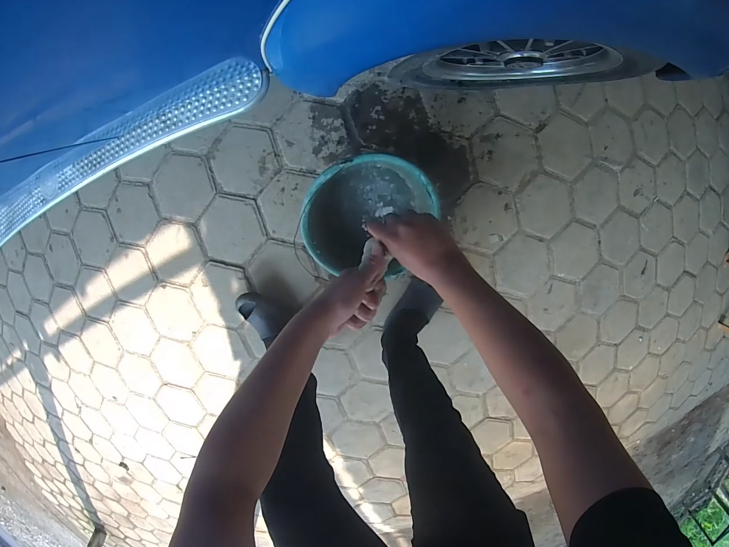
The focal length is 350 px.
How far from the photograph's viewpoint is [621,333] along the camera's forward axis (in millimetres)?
1128

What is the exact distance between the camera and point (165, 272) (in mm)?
972

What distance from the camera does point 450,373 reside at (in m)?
1.143

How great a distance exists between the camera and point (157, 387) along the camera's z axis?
3.627 feet

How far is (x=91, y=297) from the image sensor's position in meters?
0.969

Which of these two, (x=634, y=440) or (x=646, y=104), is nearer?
(x=646, y=104)

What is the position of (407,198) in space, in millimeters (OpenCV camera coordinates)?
(104, -185, 849)

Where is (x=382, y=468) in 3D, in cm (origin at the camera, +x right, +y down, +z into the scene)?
(6.7, 79.6, 128.9)

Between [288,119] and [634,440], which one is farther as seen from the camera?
[634,440]

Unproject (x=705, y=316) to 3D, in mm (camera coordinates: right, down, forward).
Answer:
(1686, 160, 1112)

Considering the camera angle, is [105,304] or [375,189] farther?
[105,304]

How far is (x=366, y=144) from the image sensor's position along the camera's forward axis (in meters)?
0.900

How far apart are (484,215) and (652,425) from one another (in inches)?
64.43

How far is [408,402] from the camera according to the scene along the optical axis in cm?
71.4

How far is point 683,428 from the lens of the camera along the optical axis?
144.1 centimetres

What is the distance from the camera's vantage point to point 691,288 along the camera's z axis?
3.500ft

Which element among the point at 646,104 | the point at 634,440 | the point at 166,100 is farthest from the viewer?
the point at 634,440

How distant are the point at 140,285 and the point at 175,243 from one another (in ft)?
0.695

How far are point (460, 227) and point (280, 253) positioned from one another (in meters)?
0.517

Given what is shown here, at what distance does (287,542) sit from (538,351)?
1.664ft

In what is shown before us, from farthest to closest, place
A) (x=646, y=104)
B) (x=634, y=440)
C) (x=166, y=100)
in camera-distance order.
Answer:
1. (x=634, y=440)
2. (x=646, y=104)
3. (x=166, y=100)

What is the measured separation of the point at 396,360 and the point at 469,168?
562 millimetres

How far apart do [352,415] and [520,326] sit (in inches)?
37.85
